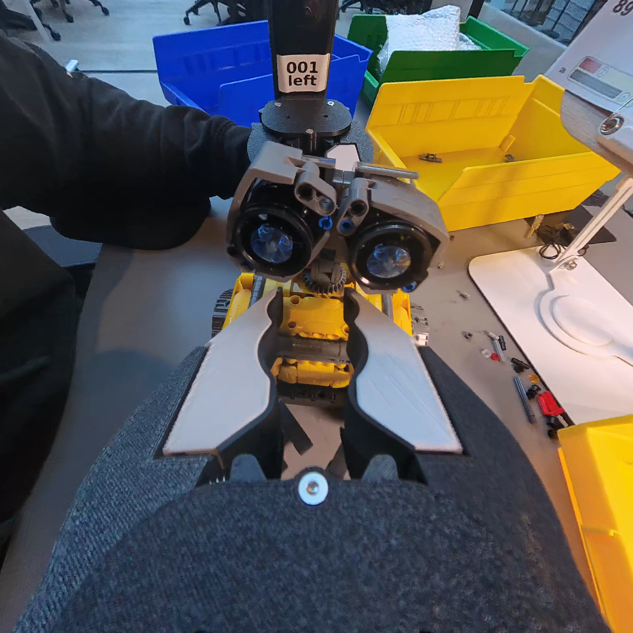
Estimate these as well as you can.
Prompt: 27 inches: is pixel (150, 174) farther than that from the camera?
Response: No

Prompt: How far is pixel (81, 41) from where the picture was taken?
Response: Roughly 96.4 inches

Prompt: i need the depth for pixel (462, 179)
Response: Roughly 11.0 inches

Prompt: What's the spatial distance between pixel (150, 174) and pixel (462, 179)?
Response: Roughly 13.5 inches

Prompt: How much more remote from the camera is pixel (200, 8) than pixel (389, 398)?
Response: Roughly 115.0 inches

Prompt: Looking at this photo, would you say pixel (56, 45) is nearer to the camera than pixel (314, 328)?
Response: No

